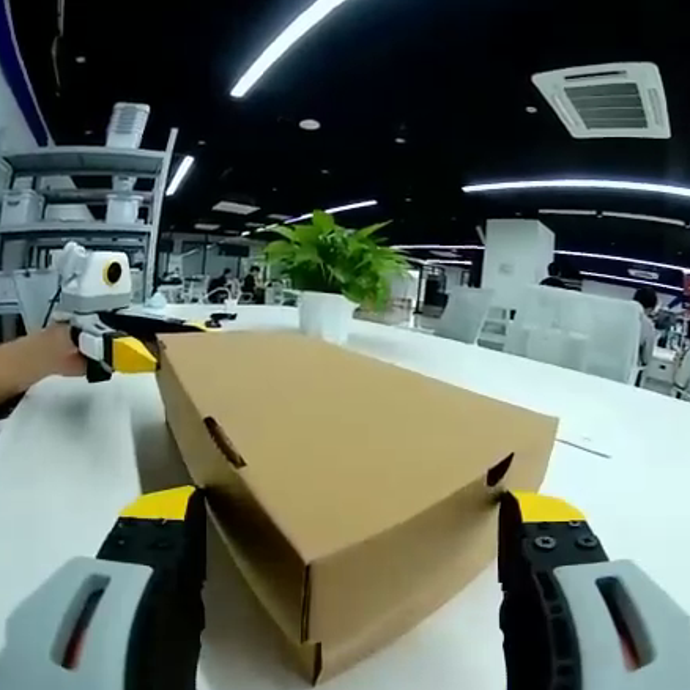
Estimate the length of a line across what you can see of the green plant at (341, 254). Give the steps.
True span ≈ 33.4 cm
Edge pixels: (281, 239), (402, 271)
Apparent span = sqrt((402 - 281)^2 + (271 - 239)^2) = 125 px
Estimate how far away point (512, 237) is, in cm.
452.9
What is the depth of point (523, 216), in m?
4.46
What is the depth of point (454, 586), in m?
0.12
